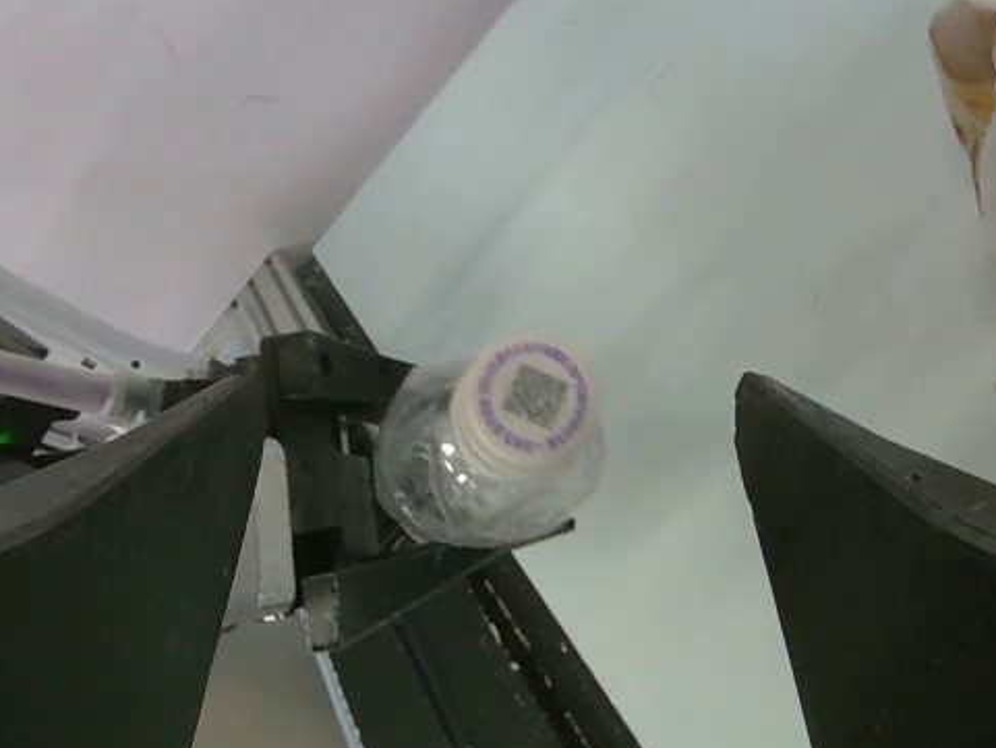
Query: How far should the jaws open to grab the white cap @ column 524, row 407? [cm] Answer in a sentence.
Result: I'd estimate 3.5 centimeters.
